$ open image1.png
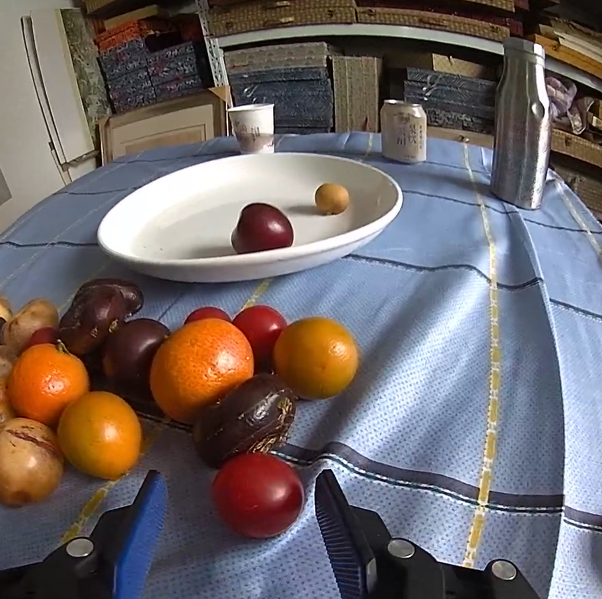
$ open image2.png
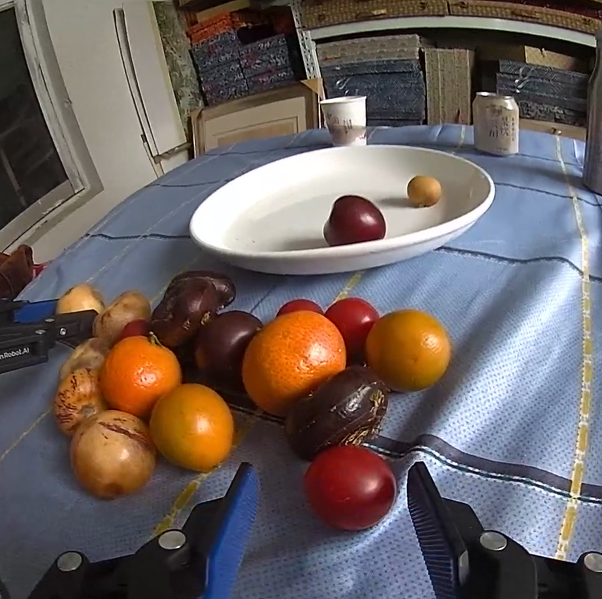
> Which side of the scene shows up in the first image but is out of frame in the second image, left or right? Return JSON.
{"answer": "right"}
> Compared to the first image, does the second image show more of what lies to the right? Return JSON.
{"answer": "no"}
